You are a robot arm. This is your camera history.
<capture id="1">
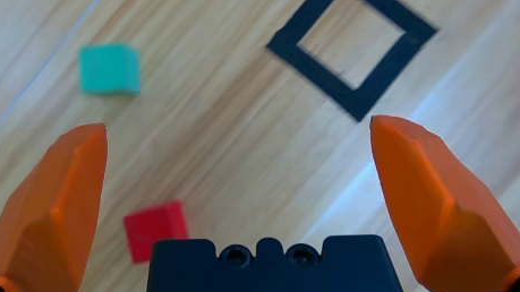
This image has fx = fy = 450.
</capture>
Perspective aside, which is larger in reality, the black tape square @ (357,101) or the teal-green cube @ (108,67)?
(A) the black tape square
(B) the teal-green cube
(A)
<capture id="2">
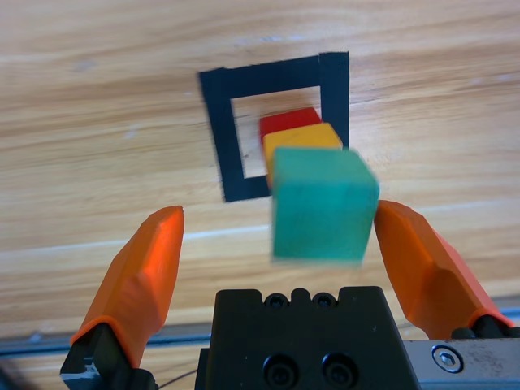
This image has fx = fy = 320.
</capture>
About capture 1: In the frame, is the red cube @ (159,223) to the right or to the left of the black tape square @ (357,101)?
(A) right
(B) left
(B)
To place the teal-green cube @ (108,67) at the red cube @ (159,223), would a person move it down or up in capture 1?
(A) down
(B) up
(A)
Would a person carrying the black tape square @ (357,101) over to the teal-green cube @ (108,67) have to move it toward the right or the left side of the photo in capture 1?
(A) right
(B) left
(B)
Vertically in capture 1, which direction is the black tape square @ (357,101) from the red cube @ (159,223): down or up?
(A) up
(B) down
(A)
